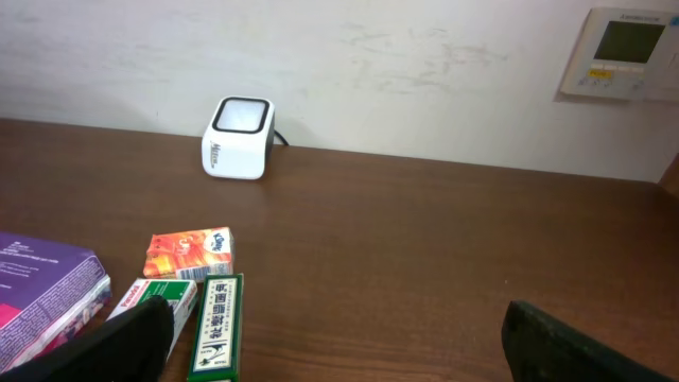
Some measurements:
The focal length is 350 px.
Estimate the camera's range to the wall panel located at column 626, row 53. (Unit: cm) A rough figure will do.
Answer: 52 centimetres.
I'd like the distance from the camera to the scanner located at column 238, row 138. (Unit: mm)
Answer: 482 millimetres.
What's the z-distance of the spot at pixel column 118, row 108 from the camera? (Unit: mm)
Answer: 625 millimetres.
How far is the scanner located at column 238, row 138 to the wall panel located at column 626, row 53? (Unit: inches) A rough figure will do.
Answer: 24 inches.
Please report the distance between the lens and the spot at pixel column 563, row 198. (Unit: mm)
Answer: 542 millimetres.
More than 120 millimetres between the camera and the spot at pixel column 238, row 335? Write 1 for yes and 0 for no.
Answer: 1
